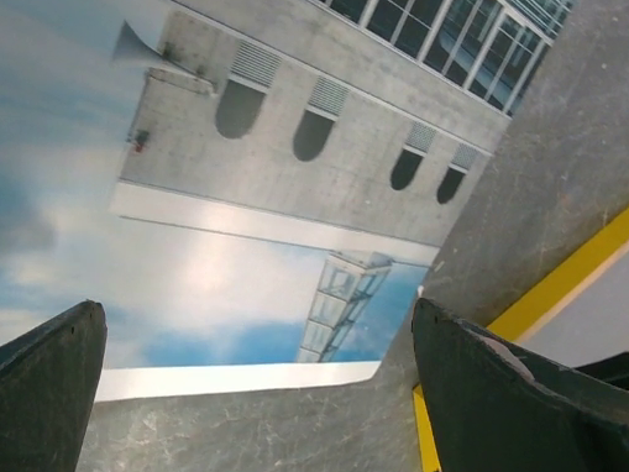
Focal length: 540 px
Query: Which one's nearer, pixel (38, 361) or pixel (319, 69)?
Result: pixel (38, 361)
Query: Which one's nearer, pixel (342, 429) or pixel (472, 325)?
Result: pixel (472, 325)
Query: Which one's nearer, pixel (423, 239) or pixel (366, 104)?
Result: pixel (366, 104)
Query: Judge whether pixel (616, 16) lies more than 200 millimeters away from the camera. Write 1 for yes and 0 for no.
Result: 1
